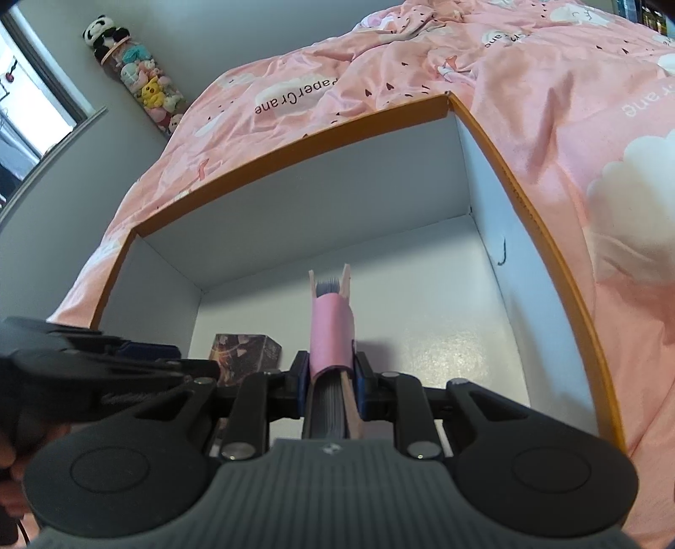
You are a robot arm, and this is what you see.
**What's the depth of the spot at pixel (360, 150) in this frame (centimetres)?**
Relative to the camera, the spot at pixel (360, 150) sits at a depth of 21 cm.

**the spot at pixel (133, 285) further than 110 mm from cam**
Yes.

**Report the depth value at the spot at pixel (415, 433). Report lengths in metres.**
Seen from the camera, the spot at pixel (415, 433) lies at a depth of 0.06 m.

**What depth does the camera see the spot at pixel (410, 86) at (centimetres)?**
From the lens, the spot at pixel (410, 86) is about 40 cm away.

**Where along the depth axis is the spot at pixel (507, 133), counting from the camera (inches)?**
In this image, the depth of the spot at pixel (507, 133) is roughly 10 in.

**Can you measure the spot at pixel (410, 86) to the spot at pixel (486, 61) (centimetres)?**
The vector from the spot at pixel (410, 86) to the spot at pixel (486, 61) has a length of 13 cm.

